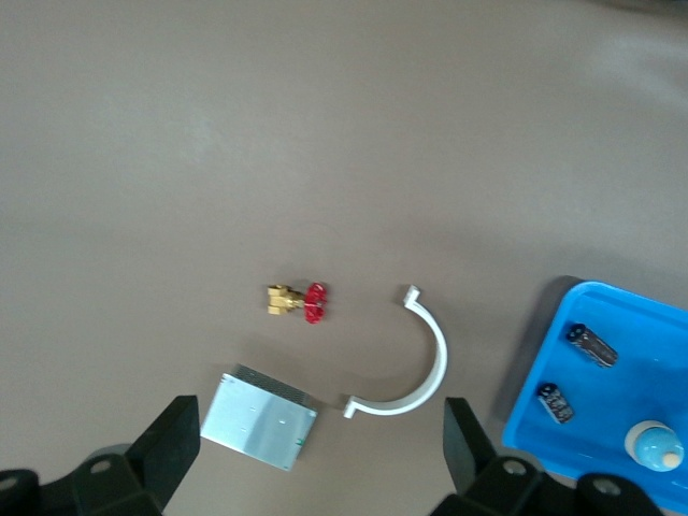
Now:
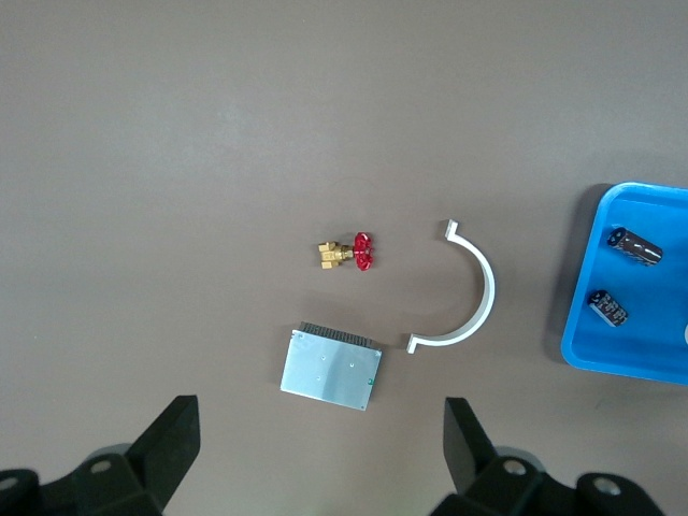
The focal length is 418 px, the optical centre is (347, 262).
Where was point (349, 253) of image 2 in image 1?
[300, 302]
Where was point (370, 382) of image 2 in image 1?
[299, 442]
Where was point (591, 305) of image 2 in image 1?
[540, 398]
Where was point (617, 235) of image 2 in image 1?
[577, 332]
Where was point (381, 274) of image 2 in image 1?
[330, 329]
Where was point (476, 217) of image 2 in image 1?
[439, 288]
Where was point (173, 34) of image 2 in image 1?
[151, 34]
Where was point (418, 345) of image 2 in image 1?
[357, 411]
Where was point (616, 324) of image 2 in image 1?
[561, 421]
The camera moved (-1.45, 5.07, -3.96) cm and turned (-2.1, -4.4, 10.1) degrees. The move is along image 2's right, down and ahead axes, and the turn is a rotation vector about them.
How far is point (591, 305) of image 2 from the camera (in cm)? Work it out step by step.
In image 1: (540, 398)
Lens distortion: small
Without the rotation = (540, 398) rotated by (2.1, 4.4, -10.1) degrees = (599, 347)
Disparity in y = 347 - 305 = 42 px
Pixels from centre = 347 - 262 = 85 px
Depth = (focal length * move down - pixels from centre * move ahead) / disparity = (418 * 5.07 - 85 * (-3.96)) / 42 = (2119.26 - (-336.6)) / 42 = 2455.86 / 42 = 58.5 cm
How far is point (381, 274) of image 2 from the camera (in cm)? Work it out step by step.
In image 1: (330, 329)
Lens distortion: small
Without the rotation = (330, 329) rotated by (2.1, 4.4, -10.1) degrees = (373, 313)
Disparity in y = 313 - 274 = 39 px
Pixels from centre = 313 - 262 = 51 px
Depth = (focal length * move down - pixels from centre * move ahead) / disparity = (418 * 5.07 - 51 * (-3.96)) / 39 = (2119.26 - (-201.96)) / 39 = 2321.22 / 39 = 59.5 cm
